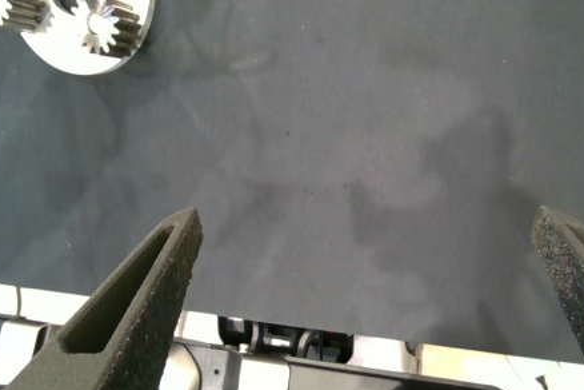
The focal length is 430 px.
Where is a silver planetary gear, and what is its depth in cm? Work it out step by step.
Location: (115, 42)
Endpoints: (82, 28), (140, 28)
Span in the image = 140 - 82 = 58 px
Physical span ≈ 4.0 cm
Distance from the camera = focal length × physical span / span in the image = 430 × 4.0 / 58 = 29.7 cm
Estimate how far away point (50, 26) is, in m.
0.35
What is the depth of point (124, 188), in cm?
37.5
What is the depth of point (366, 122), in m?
0.31
